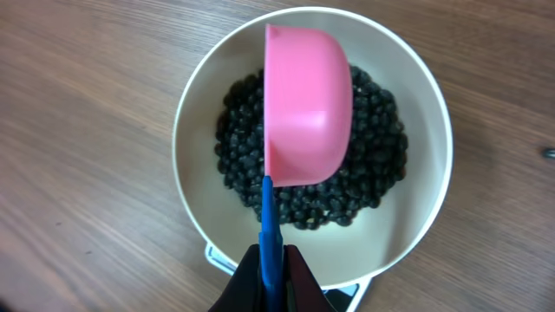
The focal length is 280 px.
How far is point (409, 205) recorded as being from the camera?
6.89 inches

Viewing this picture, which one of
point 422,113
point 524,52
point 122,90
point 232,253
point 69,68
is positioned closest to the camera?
point 422,113

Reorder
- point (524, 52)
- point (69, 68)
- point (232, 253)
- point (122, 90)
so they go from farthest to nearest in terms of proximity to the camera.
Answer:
point (69, 68) > point (122, 90) > point (524, 52) > point (232, 253)

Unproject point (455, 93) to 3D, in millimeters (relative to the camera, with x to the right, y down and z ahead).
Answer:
(149, -51, 230)

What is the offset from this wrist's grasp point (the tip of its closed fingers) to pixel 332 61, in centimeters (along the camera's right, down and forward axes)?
(2.5, -7.5, 2.4)

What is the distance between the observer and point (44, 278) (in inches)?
15.55

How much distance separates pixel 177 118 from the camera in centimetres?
19.0

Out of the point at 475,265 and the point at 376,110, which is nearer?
the point at 376,110

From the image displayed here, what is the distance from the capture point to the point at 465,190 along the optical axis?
23.1 centimetres

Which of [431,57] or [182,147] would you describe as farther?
[431,57]

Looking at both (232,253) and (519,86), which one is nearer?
(232,253)

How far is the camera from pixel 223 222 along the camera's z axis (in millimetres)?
203

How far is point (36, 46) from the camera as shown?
375 mm

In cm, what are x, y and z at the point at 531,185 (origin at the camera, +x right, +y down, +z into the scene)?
(20.0, 2.4, 21.7)

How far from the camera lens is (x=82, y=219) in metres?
0.37

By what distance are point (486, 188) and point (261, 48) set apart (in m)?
0.21

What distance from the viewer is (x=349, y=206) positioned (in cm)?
21.0

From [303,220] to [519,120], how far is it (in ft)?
0.61

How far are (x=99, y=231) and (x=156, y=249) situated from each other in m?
0.09

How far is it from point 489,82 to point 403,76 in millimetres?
112

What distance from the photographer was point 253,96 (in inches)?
8.58

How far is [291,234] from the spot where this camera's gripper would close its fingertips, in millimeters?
130

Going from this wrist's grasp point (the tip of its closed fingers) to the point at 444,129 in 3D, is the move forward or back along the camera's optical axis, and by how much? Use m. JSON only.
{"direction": "forward", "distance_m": 0.049}

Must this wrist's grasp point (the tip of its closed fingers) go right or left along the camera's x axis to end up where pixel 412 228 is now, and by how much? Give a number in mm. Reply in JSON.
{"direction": "right", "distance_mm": 79}

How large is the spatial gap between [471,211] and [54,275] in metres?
0.51

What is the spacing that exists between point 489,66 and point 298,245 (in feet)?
0.68

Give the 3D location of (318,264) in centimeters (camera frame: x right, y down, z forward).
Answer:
(3.0, 7.5, 19.2)
